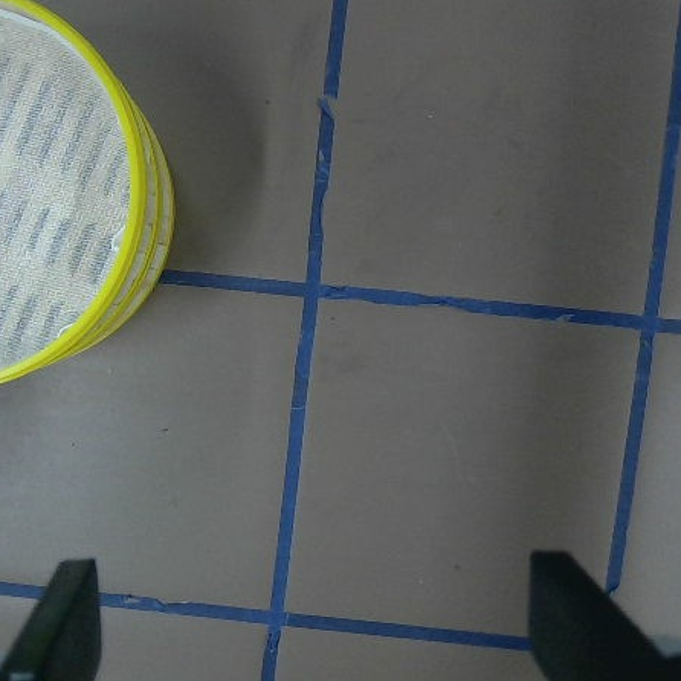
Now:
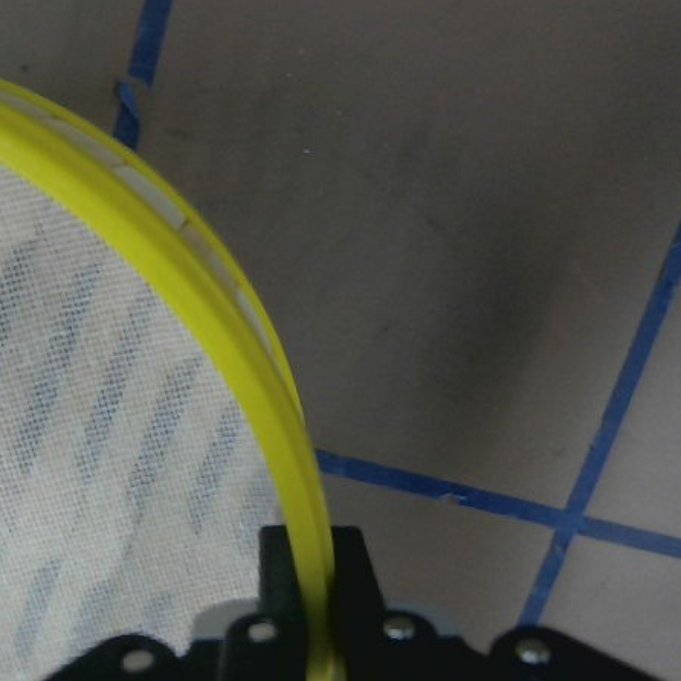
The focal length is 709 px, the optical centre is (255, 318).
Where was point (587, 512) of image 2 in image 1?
[660, 313]
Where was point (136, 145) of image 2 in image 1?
[333, 132]
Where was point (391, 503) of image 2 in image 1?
[526, 326]
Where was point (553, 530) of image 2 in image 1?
[640, 330]
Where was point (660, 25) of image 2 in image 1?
[622, 6]
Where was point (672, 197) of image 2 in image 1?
[658, 101]
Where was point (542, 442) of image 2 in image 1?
[616, 269]
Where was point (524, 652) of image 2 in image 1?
on the gripper
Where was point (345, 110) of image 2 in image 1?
[448, 89]
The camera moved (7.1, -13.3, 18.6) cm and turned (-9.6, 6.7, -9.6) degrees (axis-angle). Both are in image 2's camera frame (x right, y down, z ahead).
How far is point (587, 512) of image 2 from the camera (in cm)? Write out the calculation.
In image 1: (660, 313)
Lens distortion: small
Corrected for the turn = (660, 313) rotated by (9.6, -6.7, 9.6) degrees = (564, 255)
Disparity in y = 255 − 512 = -257 px
Pixels from centre = 255 − 318 = -63 px
Depth = (focal length × move down − pixels from centre × move ahead) ÷ disparity = (709 × (-13.3) − (-63) × 18.6) ÷ (-257) = (-9429.7 − (-1171.8)) ÷ (-257) = -8257.9 ÷ (-257) = 32.1 cm
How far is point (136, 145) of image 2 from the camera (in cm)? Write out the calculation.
In image 1: (333, 132)
Lens distortion: small
Corrected for the turn = (333, 132) rotated by (9.6, -6.7, 9.6) degrees = (294, 10)
Disparity in x = 294 − 136 = 158 px
Pixels from centre = 294 − 255 = 39 px
Depth = (focal length × move right − pixels from centre × move ahead) ÷ disparity = (709 × 7.1 − 39 × 18.6) ÷ 158 = (5033.9 − 725.4) ÷ 158 = 4308.5 ÷ 158 = 27.3 cm
